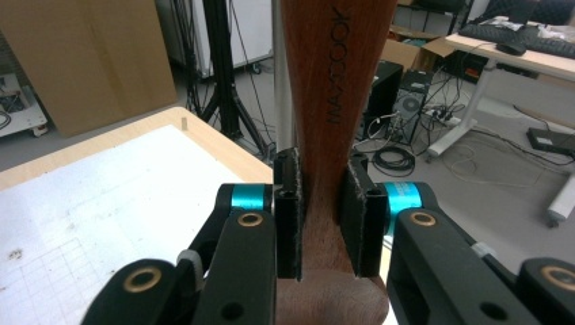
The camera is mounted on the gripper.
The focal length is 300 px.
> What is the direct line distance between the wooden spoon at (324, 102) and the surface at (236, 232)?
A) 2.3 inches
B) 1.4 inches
B)
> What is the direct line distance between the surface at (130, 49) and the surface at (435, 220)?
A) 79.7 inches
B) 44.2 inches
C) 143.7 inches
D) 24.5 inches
A)
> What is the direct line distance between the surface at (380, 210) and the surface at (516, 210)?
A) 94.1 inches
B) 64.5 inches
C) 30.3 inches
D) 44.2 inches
B)
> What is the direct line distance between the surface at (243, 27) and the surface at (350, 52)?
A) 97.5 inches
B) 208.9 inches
A)
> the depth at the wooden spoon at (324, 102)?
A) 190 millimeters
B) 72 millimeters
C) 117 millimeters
B)
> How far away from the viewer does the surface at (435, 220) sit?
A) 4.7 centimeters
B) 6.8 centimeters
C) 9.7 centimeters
B)
